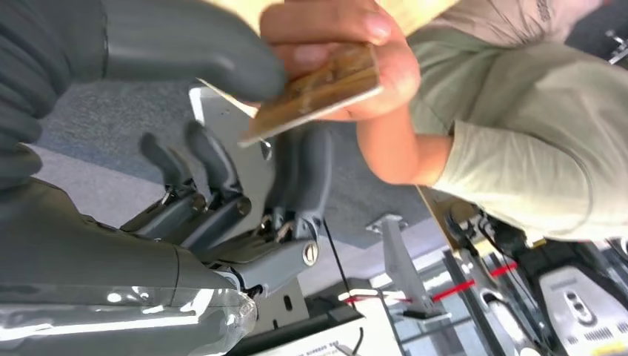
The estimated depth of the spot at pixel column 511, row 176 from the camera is 0.37 m.
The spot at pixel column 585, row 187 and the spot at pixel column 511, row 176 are 0.09 m apart.
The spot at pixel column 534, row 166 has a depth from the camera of 0.37 m.
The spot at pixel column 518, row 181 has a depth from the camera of 0.37 m.
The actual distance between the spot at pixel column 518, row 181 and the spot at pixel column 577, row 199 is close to 0.07 m.
